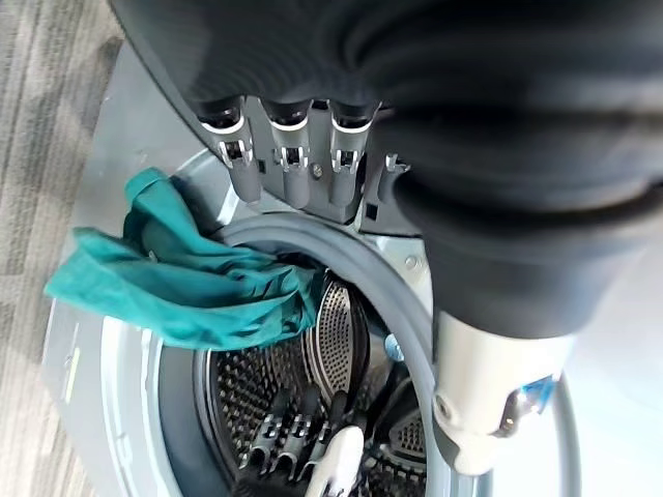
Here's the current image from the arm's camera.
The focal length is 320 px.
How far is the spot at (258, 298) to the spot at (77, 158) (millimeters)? About 341 mm apart.
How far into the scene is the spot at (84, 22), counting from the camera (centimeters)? 37.5 cm from the camera.
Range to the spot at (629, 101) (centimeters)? The spot at (629, 101) sits about 4.2 cm away.
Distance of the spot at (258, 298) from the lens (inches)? Looks like 12.7 in.
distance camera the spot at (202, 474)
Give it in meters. About 0.343 m.
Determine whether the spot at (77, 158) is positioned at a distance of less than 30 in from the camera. yes
